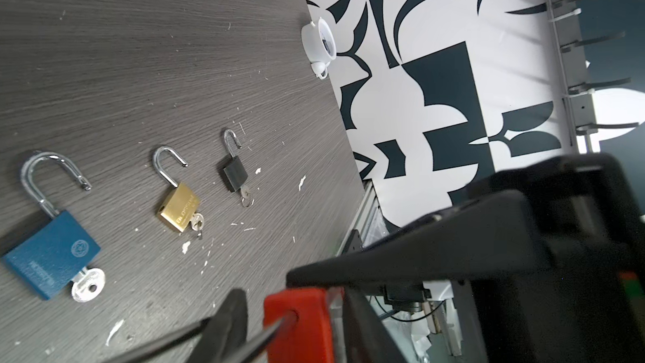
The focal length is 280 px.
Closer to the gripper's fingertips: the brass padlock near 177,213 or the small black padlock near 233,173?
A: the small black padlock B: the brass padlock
B: the brass padlock
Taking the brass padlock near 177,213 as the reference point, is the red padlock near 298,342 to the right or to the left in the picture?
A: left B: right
B: right
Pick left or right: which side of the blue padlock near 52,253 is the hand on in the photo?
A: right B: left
A: right
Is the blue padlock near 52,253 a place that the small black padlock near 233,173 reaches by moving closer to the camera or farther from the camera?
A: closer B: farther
A: closer
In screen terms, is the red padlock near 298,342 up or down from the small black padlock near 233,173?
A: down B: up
A: down
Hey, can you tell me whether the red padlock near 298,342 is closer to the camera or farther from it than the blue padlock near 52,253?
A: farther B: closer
B: closer
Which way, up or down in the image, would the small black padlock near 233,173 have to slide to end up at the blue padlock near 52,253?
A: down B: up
A: down
